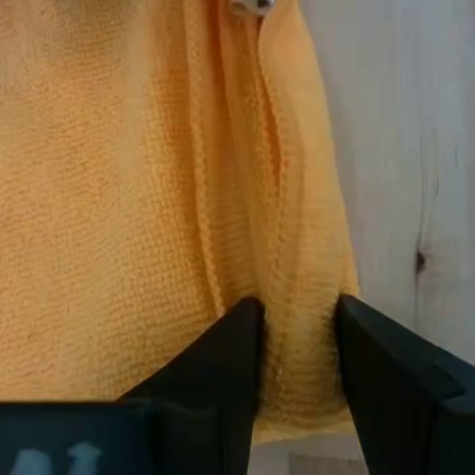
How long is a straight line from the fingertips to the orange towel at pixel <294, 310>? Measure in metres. 0.013 metres away.
